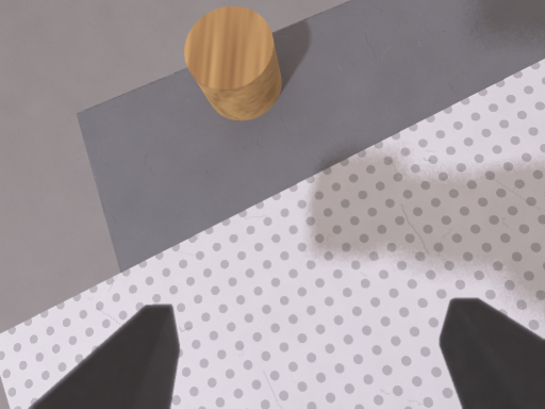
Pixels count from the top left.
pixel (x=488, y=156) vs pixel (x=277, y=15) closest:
pixel (x=488, y=156)
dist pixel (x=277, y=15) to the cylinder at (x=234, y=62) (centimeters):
110
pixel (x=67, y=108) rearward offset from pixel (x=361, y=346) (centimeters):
102
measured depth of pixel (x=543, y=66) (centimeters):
18
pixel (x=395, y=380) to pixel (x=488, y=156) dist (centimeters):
10
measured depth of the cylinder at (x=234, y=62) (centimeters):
16
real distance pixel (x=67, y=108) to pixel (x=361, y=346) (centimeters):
124
